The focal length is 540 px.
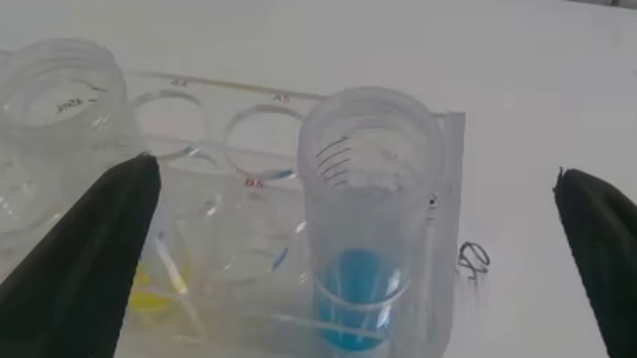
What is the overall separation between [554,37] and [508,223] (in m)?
0.14

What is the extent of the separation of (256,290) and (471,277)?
0.09 metres

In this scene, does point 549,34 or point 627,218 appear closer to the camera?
point 627,218

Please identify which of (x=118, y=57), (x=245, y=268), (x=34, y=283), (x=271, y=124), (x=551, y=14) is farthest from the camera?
(x=551, y=14)

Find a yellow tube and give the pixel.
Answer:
(57,109)

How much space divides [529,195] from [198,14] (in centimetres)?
21.6

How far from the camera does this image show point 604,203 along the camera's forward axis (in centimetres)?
10.4

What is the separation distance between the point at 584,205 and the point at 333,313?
0.295ft

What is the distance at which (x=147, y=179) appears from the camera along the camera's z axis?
113mm

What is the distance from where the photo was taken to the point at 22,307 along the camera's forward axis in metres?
0.08

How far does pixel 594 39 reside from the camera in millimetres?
319

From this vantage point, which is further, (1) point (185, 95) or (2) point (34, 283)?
(1) point (185, 95)

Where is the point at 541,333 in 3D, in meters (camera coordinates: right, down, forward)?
(0.089, 0.062, 0.214)

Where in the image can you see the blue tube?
[363,238]

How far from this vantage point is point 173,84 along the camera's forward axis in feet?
0.97

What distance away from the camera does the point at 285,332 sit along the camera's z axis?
0.21m

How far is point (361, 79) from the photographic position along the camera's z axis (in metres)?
0.30

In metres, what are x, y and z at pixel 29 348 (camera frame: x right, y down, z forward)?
(-0.040, 0.023, 0.073)

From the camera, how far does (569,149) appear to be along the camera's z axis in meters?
0.27
